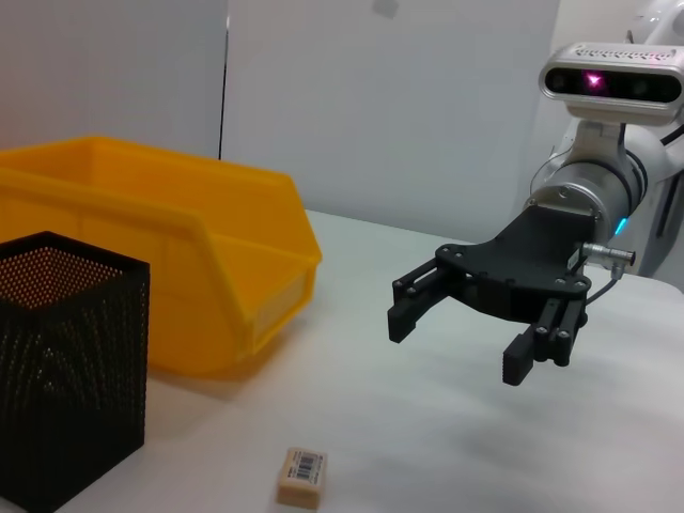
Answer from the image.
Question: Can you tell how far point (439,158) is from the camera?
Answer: Approximately 85.4 cm.

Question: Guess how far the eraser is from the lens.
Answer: Estimated at 34.4 cm.

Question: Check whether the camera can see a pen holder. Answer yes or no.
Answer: yes

